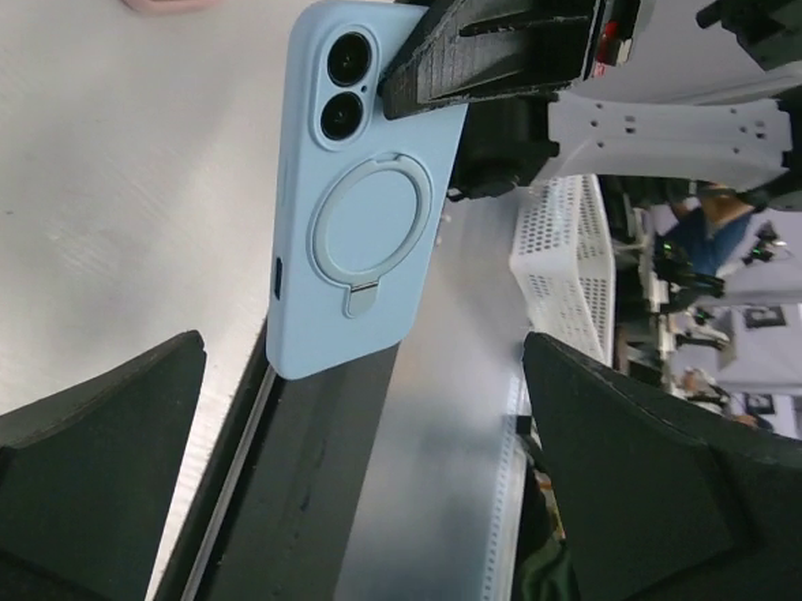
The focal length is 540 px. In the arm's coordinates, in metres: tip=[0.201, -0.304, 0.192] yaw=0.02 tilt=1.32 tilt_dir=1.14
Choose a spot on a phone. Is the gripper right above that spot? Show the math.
Phone: pixel (363, 177)
Spot straight below the gripper: (29, 354)
Offset right in the image ≈ 0.027 m
Offset up in the image ≈ 0.060 m
Image right, in the arm's axes = (cos(yaw), sin(yaw)) = (cos(0.02), sin(0.02)) = (1.000, 0.020)
Image up, in the arm's axes = (-sin(yaw), cos(yaw)) = (-0.020, 1.000)
Move = offset right * image right + offset up * image up = 0.027 * (1.000, 0.020) + 0.060 * (-0.020, 1.000) = (0.026, 0.061) m
New position = tip + move = (0.201, -0.304) + (0.026, 0.061) = (0.227, -0.243) m
Distance to move = sqrt(0.026^2 + 0.061^2) = 0.066 m
Lined up (within 0.02 m)? 0.066 >= 0.02, so no
